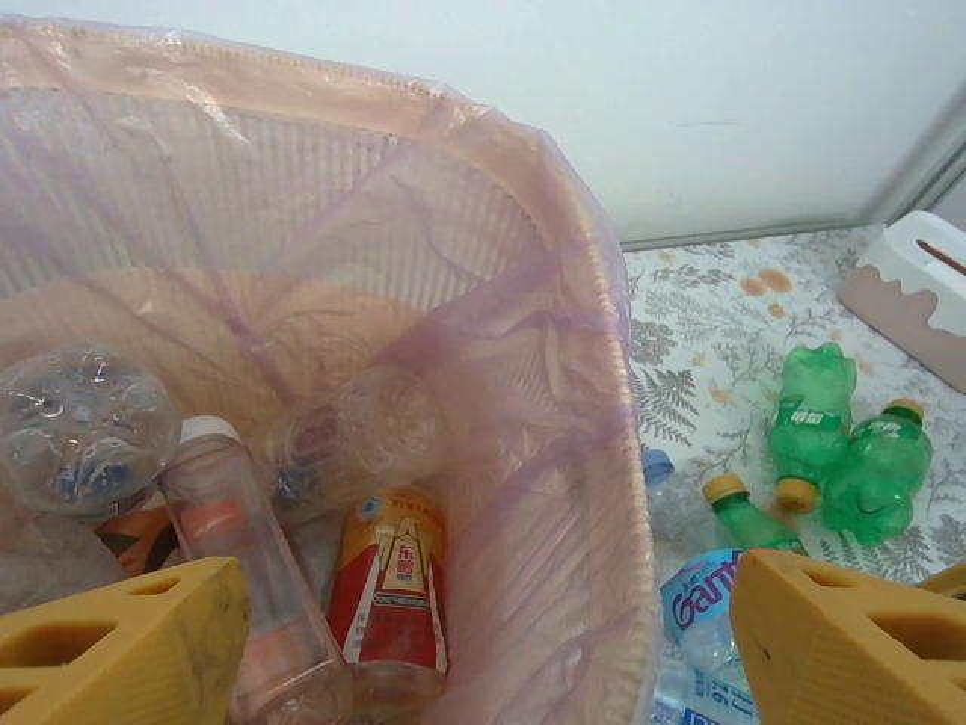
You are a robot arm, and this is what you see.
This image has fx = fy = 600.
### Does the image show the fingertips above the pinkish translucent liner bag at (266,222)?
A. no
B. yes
A

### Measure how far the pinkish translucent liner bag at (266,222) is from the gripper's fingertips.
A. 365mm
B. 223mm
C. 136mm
B

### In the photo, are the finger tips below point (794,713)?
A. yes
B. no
B

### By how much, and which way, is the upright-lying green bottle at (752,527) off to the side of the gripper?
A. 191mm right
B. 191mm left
A

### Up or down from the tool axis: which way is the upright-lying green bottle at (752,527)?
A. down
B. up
A

